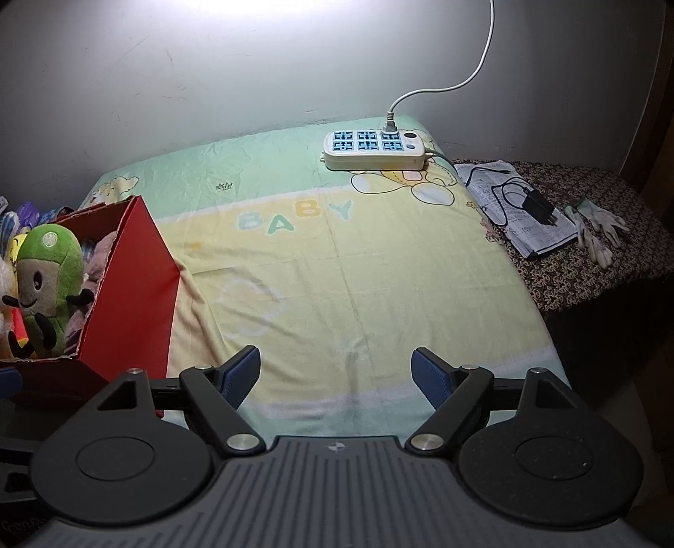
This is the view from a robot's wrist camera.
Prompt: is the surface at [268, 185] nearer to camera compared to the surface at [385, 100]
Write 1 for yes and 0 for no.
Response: 1

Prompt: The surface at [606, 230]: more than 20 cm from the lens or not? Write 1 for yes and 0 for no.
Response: 1

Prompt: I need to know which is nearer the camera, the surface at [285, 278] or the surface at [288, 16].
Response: the surface at [285, 278]

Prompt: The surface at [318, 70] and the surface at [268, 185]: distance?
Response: 28.0 cm

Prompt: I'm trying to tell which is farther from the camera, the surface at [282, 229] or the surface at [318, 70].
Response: the surface at [318, 70]

